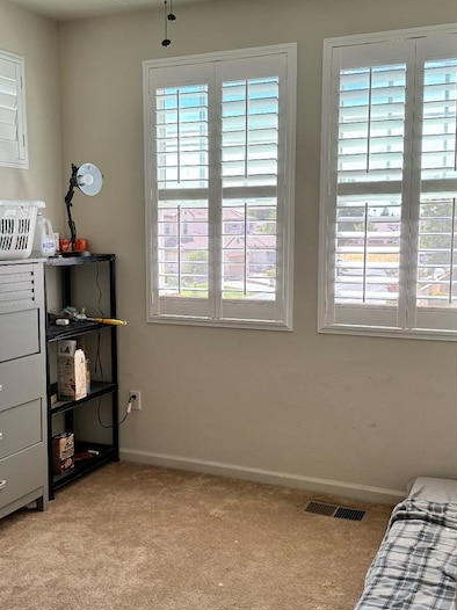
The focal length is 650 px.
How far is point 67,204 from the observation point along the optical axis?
13.0 feet

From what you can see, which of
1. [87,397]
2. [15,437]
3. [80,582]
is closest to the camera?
[80,582]

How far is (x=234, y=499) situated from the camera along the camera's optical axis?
3569mm

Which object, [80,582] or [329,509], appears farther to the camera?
[329,509]

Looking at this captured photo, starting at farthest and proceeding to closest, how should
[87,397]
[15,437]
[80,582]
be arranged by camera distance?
[87,397]
[15,437]
[80,582]

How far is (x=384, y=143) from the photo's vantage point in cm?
334

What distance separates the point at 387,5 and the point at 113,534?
2956mm

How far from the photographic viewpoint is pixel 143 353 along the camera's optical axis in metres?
4.03

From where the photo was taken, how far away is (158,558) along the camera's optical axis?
115 inches

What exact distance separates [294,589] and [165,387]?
160cm

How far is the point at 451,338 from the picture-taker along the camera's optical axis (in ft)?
10.9

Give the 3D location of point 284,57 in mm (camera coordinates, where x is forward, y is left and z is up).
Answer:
(3516, -300, 1329)

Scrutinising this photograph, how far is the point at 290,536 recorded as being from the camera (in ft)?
10.4

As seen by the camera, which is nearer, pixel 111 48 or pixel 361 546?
pixel 361 546

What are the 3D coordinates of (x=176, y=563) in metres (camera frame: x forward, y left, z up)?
(2.88, 0.23, -1.14)

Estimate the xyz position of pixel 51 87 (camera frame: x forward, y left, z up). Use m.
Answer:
(4.00, 1.10, 1.35)

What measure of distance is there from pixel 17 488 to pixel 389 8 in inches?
120

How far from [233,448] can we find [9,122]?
2.29 m

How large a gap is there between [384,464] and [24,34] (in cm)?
317

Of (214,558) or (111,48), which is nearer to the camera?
(214,558)

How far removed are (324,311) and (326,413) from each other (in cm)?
57

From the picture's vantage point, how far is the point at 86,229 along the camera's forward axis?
13.4ft

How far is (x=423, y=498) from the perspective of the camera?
10.1 ft
